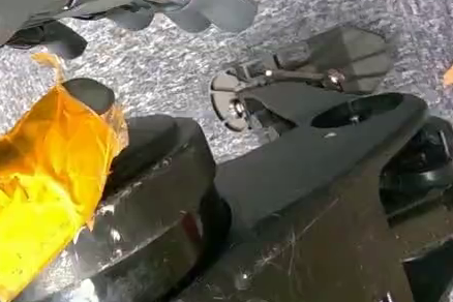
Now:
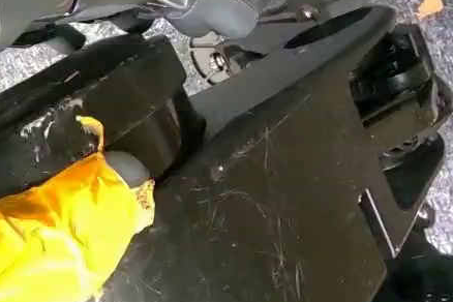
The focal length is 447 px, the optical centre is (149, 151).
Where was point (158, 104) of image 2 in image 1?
[188, 208]
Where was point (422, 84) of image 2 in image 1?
[450, 183]
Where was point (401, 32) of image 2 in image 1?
[432, 127]
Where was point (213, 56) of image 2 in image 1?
[233, 102]
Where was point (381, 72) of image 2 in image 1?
[408, 162]
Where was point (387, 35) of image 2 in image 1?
[418, 132]
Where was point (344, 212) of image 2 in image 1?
out of view
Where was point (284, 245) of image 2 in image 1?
out of view
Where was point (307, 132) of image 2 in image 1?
[333, 236]
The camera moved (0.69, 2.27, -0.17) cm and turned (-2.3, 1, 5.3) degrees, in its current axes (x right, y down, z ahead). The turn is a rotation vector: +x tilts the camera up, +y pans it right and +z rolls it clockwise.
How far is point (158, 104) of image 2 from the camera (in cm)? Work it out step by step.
In image 1: (188, 208)
Lens distortion: small
Corrected for the turn = (188, 208) rotated by (2.3, -1, -5.3) degrees = (184, 186)
Parallax in y = 186 − 104 = 82 px
Pixels from centre = 186 − 151 = 35 px
Depth = (focal length × move down − pixels from centre × move ahead) / parallax = (447 × 2.27 − 35 × (-0.17)) / 82 = (1014.69 − (-5.95)) / 82 = 1020.64 / 82 = 12.4 cm
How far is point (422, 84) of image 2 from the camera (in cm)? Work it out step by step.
In image 1: (450, 183)
Lens distortion: small
Corrected for the turn = (450, 183) rotated by (2.3, -1, -5.3) degrees = (439, 138)
Parallax in y = 138 − 84 = 54 px
Pixels from centre = 138 − 151 = -13 px
Depth = (focal length × move down − pixels from centre × move ahead) / parallax = (447 × 2.27 − (-13) × (-0.17)) / 54 = (1014.69 − 2.21) / 54 = 1012.48 / 54 = 18.7 cm
